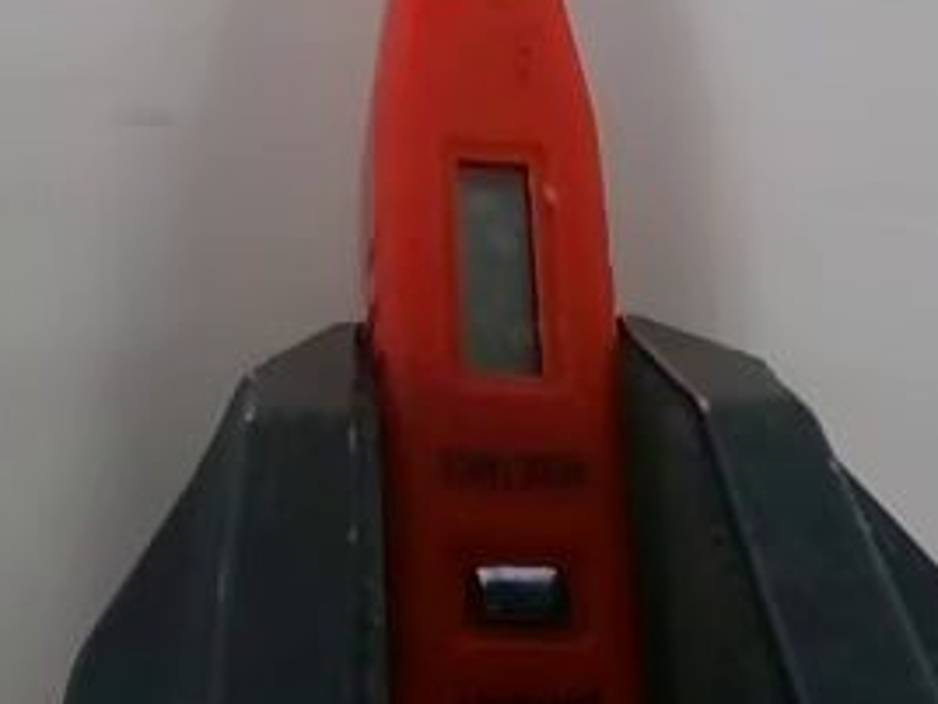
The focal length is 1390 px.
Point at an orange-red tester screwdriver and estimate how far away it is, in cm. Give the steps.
Location: (484, 295)
Edges: (370, 288), (612, 278)
Span in the image = √((612 - 370)² + (288 - 278)²) = 242 px
Physical span ≈ 1.5 cm
Depth = focal length × physical span / span in the image = 1390 × 1.5 / 242 = 8.6 cm
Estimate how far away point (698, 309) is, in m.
0.11
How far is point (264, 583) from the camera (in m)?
0.07
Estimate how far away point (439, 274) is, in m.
0.09
